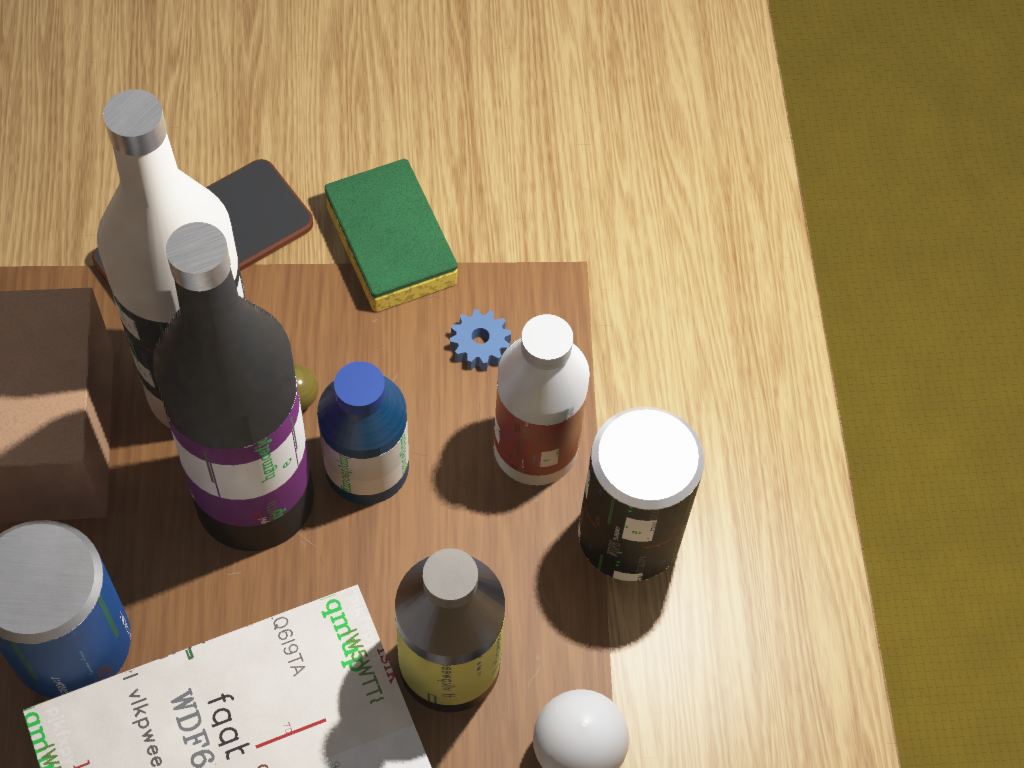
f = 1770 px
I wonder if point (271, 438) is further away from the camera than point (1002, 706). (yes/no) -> No
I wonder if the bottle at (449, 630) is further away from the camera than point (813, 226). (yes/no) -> No
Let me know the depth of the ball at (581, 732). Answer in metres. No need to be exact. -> ~1.01 m
